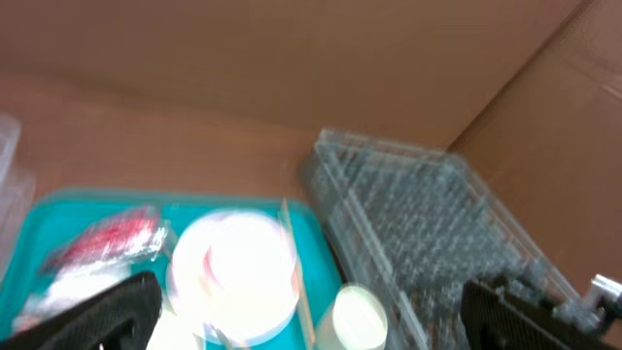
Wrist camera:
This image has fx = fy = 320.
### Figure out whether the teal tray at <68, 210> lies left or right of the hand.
Left.

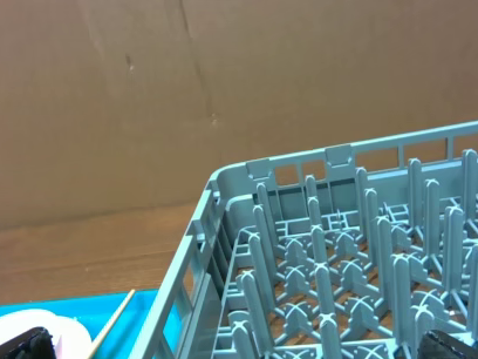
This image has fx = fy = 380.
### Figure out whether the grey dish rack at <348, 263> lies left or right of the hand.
Right.

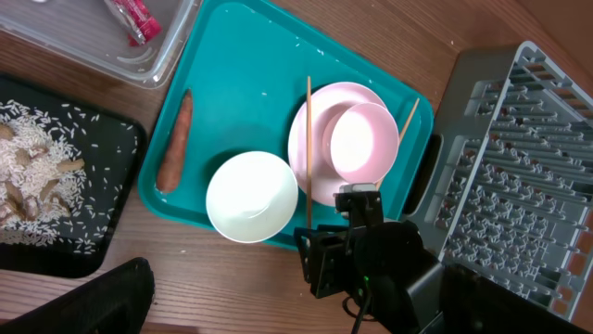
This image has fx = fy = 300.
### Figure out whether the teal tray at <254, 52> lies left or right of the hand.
Left.

